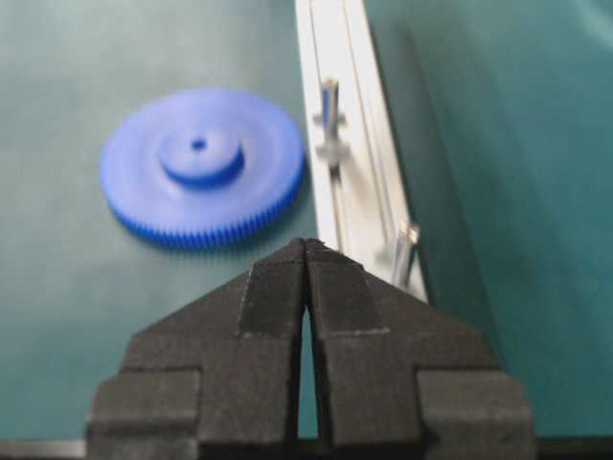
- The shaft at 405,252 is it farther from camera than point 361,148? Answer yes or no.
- no
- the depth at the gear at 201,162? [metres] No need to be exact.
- approximately 0.42 meters
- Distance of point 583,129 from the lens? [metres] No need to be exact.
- approximately 0.46 meters
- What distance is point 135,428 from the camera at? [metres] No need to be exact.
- approximately 0.08 meters
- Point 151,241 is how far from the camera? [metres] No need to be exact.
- approximately 0.42 meters
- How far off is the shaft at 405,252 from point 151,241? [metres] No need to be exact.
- approximately 0.18 meters
